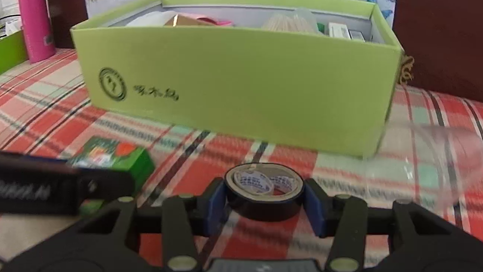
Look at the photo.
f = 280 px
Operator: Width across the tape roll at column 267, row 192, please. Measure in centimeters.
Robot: About 3.4cm.
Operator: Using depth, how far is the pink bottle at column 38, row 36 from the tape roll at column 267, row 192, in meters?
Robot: roughly 0.561m
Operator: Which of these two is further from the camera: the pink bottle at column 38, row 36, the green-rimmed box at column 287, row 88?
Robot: Probably the pink bottle.
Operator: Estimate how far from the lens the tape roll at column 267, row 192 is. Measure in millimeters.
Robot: Close to 122mm.
